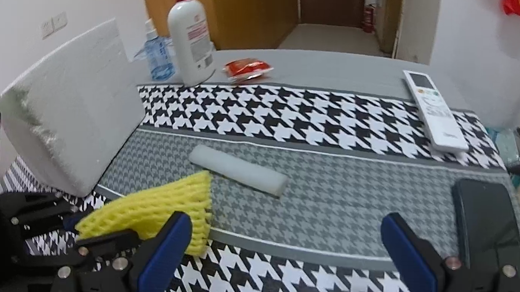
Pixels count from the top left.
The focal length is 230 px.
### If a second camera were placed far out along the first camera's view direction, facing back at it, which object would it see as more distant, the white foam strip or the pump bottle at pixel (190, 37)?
the white foam strip

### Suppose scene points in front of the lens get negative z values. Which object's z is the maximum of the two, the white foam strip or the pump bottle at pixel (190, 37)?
the white foam strip

